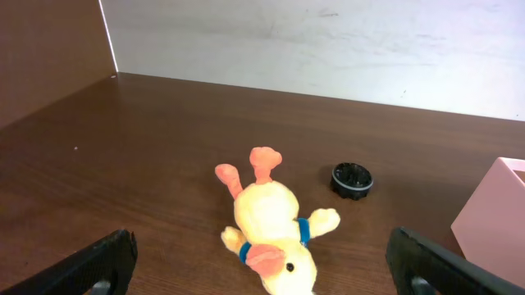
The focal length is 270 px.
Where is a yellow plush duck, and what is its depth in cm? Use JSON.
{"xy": [271, 233], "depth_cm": 24.1}
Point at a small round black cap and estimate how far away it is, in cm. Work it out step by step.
Position in the image: (353, 179)
Edge pixels: (330, 181), (372, 181)
Size in the image = 372 - 330 = 42 px
Real size: about 5.4 cm
Depth = focal length * real size / size in the image = 270 * 5.4 / 42 = 34.7 cm
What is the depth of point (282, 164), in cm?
40.4
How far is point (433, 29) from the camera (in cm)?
49.6
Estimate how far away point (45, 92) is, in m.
0.535
